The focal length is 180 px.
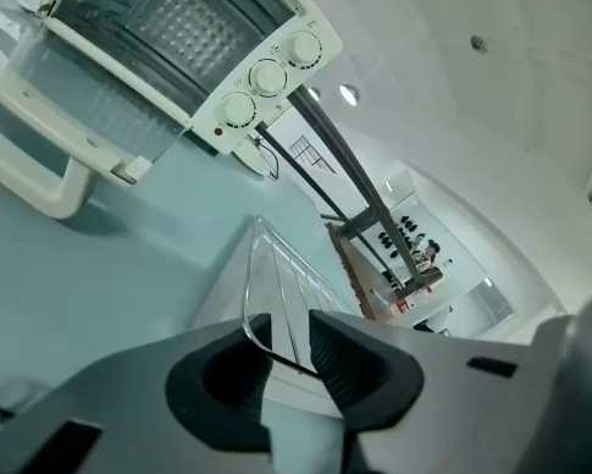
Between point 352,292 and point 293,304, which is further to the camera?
point 352,292

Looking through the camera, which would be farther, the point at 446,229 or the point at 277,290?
the point at 446,229

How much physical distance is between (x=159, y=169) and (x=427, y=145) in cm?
368.4

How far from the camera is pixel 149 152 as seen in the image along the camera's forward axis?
16.3cm

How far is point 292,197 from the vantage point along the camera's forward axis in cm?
54.5

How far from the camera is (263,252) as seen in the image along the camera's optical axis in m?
0.245

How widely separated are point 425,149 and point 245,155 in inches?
135.18

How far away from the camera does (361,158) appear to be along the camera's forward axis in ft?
12.790

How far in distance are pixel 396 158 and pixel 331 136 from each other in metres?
3.133

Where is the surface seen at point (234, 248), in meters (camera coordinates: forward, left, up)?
(0.207, 0.070, -0.014)

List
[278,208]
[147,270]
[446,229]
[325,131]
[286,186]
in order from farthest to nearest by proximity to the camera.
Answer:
[446,229] → [325,131] → [286,186] → [278,208] → [147,270]

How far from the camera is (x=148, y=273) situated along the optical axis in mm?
109

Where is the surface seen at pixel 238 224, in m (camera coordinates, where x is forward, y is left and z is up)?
(0.239, 0.077, 0.017)

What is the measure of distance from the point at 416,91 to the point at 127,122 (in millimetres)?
4128

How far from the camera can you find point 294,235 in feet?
1.248

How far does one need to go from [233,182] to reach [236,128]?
9.1 centimetres

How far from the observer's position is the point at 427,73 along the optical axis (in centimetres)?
198.0

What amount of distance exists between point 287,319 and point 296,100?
2.327 ft

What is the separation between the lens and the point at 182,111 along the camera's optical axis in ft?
0.671

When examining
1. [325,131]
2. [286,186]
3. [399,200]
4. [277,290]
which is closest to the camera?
[277,290]

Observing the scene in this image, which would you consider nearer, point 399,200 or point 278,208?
point 278,208

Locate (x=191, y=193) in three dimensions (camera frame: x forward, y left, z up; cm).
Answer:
(19.2, 12.3, 4.9)

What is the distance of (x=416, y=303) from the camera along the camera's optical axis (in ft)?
2.628
